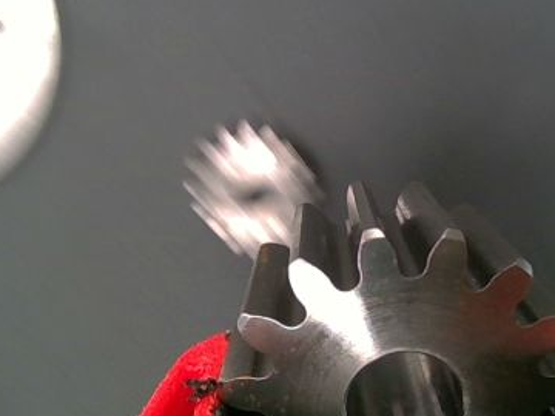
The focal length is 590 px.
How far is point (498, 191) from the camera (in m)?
0.24
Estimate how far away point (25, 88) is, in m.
0.21
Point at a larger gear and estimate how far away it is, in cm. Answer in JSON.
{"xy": [400, 392], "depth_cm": 8.7}
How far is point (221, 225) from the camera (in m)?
0.24
